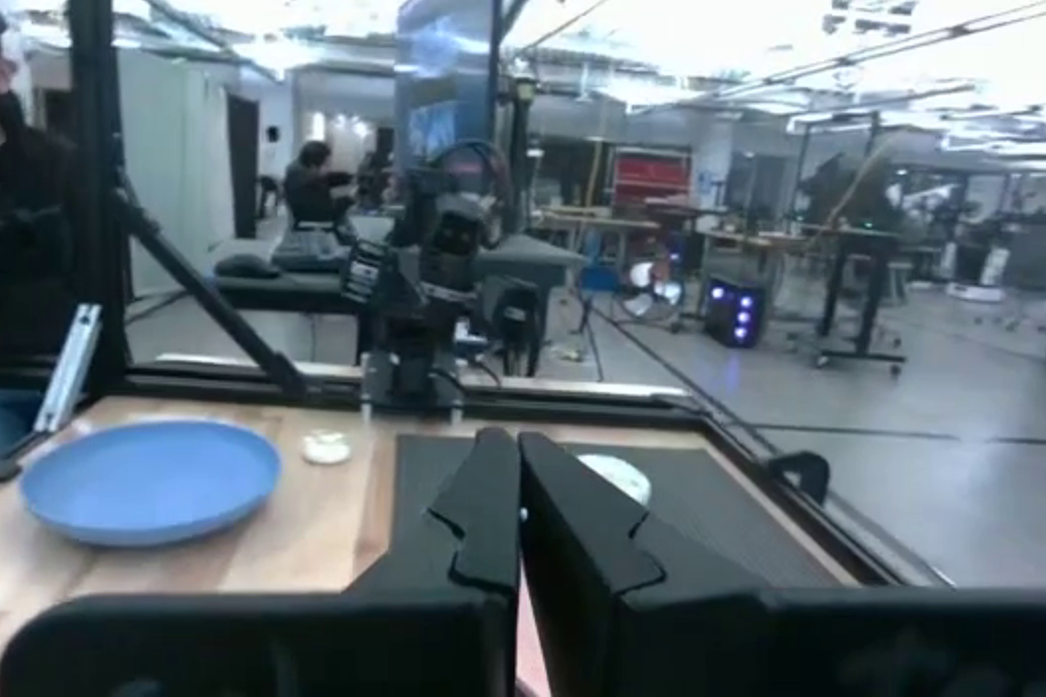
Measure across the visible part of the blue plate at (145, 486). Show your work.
Actual size ≈ 19.3 cm
Edges: (20, 484), (276, 484)
Size in the image = 276 - 20 = 256 px
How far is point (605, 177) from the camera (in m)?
4.59
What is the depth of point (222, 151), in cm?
382.7
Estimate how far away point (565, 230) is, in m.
4.49
